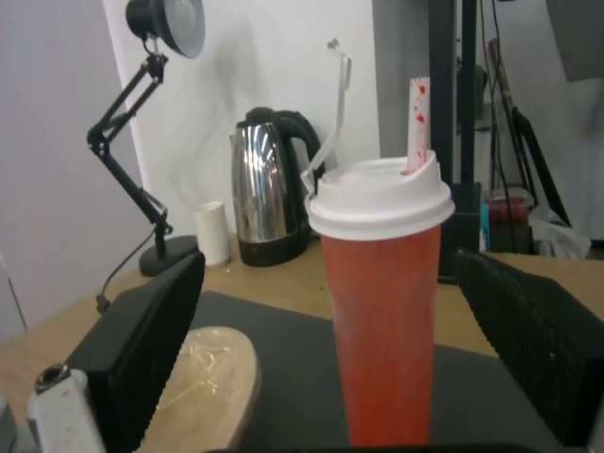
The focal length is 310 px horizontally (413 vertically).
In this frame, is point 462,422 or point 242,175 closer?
point 462,422

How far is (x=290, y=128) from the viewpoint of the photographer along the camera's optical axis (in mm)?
604

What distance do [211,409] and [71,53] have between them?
3.314 feet

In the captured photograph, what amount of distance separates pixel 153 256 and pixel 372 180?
26.22 inches

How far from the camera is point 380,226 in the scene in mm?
159

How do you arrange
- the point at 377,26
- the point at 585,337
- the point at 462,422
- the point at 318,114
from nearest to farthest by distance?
the point at 585,337 → the point at 462,422 → the point at 377,26 → the point at 318,114

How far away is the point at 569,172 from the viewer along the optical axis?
2.154m

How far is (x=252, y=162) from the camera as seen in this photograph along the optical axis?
60.0 cm

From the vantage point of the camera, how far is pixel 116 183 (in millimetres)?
1016

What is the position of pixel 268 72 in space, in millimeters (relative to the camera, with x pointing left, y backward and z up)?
(77, -692, 266)

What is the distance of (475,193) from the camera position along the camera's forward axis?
0.496 meters

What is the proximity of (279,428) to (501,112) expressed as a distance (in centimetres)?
243.0

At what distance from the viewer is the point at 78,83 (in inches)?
36.38

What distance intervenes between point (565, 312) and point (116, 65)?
3.907 feet

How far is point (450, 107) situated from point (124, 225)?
102.6 centimetres

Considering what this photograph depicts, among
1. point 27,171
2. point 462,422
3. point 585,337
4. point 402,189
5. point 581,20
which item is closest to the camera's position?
point 585,337

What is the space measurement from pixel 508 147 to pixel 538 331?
2.633 m

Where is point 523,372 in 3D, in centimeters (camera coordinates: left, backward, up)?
(-6.5, -8.9, -3.2)

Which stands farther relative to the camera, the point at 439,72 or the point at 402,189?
the point at 439,72

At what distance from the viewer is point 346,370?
0.208 meters

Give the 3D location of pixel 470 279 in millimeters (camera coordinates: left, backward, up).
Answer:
(-62, -112, -14)

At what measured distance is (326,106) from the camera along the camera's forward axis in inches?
25.05

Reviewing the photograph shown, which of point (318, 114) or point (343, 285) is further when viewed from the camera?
point (318, 114)
